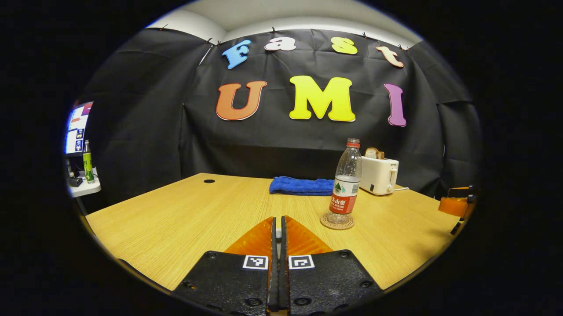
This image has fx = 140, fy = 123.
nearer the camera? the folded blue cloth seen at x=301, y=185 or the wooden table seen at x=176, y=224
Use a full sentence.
Checking the folded blue cloth seen at x=301, y=185 against the wooden table seen at x=176, y=224, the one with less depth is the wooden table.
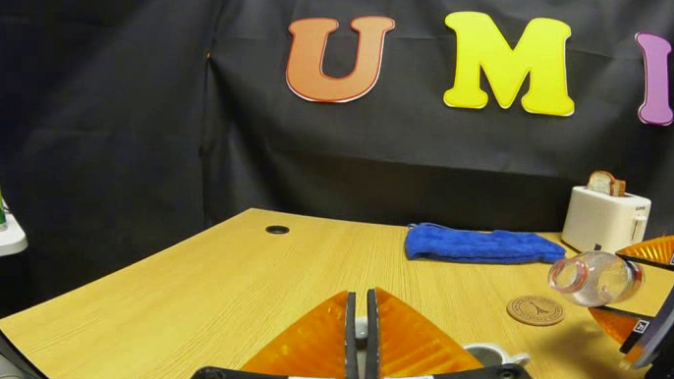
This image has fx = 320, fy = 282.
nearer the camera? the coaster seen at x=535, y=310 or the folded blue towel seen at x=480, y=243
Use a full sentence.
Checking the coaster seen at x=535, y=310 against the folded blue towel seen at x=480, y=243, the one with less depth is the coaster.
